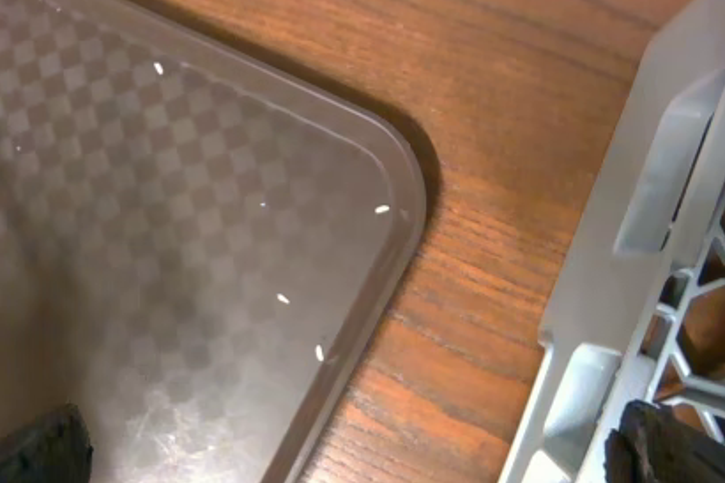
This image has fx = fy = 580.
In 3D, how far are the fingertips from the brown tray @ <108, 229>?
=> Roughly 23 cm
